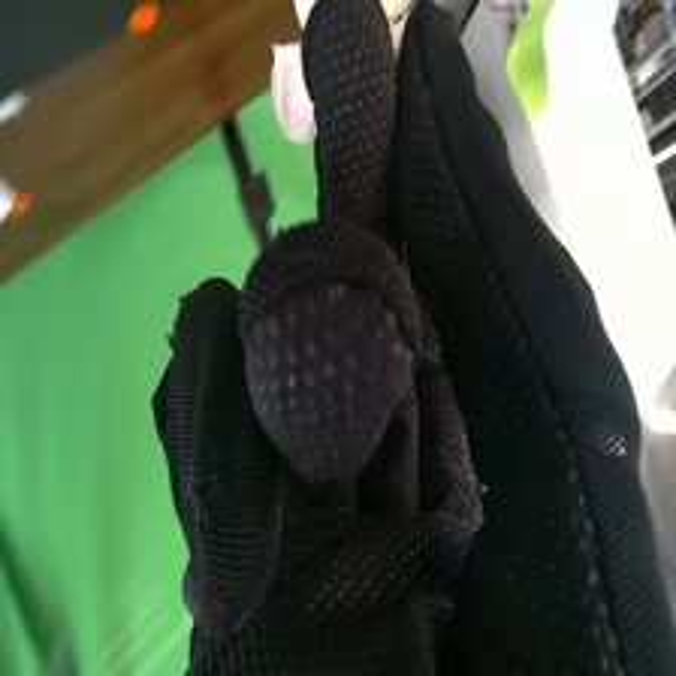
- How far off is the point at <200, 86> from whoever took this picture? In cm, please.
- Maybe 31.6 cm.
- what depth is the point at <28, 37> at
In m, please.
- Looks like 0.202 m.
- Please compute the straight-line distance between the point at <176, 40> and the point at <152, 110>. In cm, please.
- approx 5.1 cm
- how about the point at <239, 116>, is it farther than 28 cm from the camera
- Yes.
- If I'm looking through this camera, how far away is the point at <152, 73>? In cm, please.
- It's roughly 27.3 cm from the lens.
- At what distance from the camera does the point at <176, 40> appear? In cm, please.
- Looks like 26.8 cm.
